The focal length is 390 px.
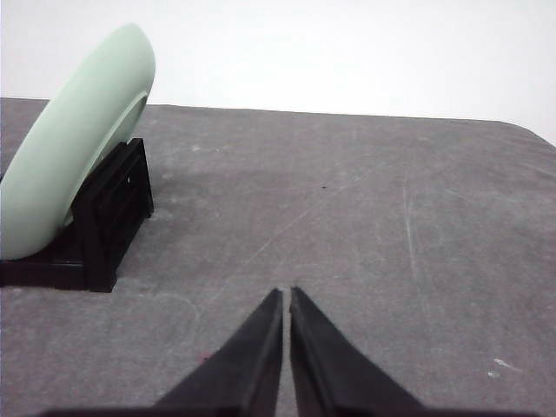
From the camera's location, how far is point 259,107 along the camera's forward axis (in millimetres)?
709

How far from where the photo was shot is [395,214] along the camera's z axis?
0.42 meters

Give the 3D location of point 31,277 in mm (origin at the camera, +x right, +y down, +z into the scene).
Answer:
(-189, 52, 293)

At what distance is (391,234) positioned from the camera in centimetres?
38.3

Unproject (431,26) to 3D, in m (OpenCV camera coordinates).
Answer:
(0.237, -0.295, 0.643)

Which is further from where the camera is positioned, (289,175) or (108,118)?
(289,175)

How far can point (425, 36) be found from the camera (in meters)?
0.65

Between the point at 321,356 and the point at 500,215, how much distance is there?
410 mm

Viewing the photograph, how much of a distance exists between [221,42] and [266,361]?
2.153 feet

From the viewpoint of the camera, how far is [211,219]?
39.2 centimetres

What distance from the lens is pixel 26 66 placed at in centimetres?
67.1

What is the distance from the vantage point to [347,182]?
0.47m

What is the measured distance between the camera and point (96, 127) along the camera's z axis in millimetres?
234

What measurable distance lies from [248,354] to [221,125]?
572 mm

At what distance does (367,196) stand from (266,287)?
0.621 feet

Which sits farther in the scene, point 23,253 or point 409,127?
point 409,127

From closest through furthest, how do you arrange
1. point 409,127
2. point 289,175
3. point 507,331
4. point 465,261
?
point 507,331
point 465,261
point 289,175
point 409,127

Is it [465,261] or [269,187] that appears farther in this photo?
[269,187]

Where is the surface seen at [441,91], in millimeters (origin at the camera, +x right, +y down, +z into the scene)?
(275, -204, 694)

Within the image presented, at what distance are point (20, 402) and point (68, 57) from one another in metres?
0.61

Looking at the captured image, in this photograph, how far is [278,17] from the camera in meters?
0.64

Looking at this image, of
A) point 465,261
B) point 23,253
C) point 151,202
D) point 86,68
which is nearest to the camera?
point 86,68

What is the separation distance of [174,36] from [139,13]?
0.06 metres
